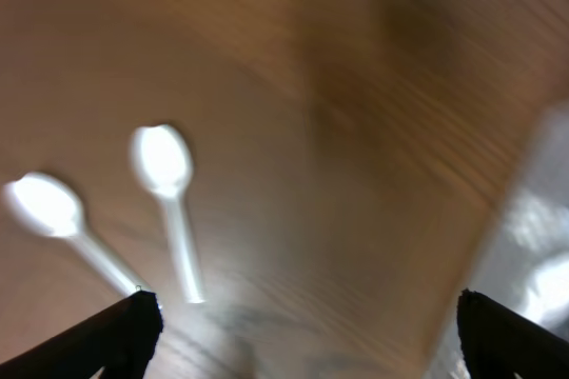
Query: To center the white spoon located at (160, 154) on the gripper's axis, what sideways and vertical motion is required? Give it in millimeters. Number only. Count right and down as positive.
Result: [-135, 38]
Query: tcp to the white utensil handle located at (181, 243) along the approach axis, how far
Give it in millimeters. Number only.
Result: 199
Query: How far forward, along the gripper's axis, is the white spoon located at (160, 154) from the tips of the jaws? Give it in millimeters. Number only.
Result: 231
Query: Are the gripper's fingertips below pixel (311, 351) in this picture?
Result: no
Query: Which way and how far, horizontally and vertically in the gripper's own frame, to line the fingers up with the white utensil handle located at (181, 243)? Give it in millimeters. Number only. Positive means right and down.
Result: [-118, 117]
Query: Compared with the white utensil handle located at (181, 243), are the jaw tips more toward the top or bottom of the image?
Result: bottom
